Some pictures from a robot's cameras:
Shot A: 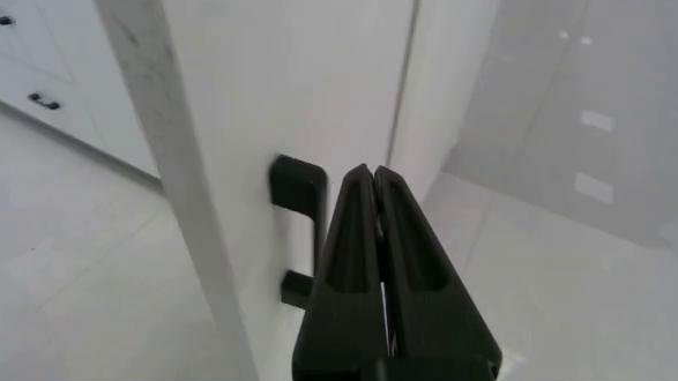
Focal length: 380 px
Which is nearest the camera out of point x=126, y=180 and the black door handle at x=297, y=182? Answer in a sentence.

The nearer one is the black door handle at x=297, y=182.

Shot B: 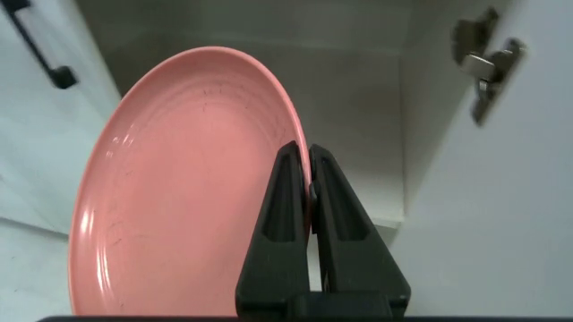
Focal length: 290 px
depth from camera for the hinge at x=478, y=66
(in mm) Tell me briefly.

208 millimeters or so.

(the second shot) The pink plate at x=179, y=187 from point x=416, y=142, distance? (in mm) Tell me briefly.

315 millimeters

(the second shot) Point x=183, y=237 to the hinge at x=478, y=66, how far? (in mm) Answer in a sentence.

My estimate is 232 millimeters.

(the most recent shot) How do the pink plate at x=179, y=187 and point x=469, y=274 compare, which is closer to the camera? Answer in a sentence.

The closer one is the pink plate at x=179, y=187.

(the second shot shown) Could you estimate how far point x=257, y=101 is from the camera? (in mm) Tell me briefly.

Approximately 155 millimeters.

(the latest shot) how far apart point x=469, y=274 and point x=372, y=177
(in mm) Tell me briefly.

Looks like 228 millimeters.

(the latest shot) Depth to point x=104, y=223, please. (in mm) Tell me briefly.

Depth: 194 millimeters.

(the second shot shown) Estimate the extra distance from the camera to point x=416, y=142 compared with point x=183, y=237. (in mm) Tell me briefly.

209 millimeters, approximately.

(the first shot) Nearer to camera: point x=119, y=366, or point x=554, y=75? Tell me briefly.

Going with point x=119, y=366.

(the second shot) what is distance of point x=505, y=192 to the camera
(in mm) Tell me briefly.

183 millimeters or so.

